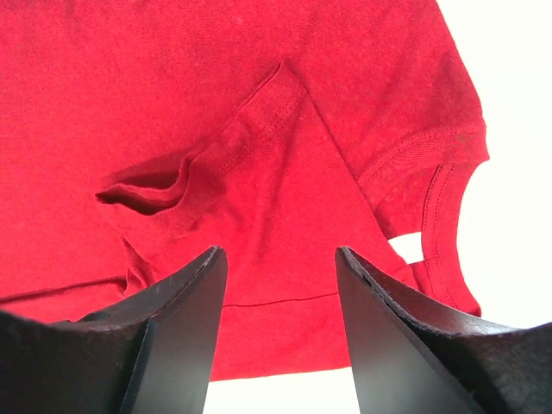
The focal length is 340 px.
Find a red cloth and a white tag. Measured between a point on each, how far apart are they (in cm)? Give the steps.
Red cloth: pixel (142, 159), depth: about 22.4 cm
White tag: pixel (407, 245), depth: about 25.9 cm
Offset across the image: about 19.7 cm
Depth offset = 25.9 - 22.4 = 3.5 cm
Total distance = sqrt(offset across the image^2 + depth offset^2) = sqrt(19.7^2 + 3.5^2) = 20.0 cm
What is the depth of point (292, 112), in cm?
20.5
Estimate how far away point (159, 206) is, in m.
0.207
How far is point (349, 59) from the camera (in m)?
0.196
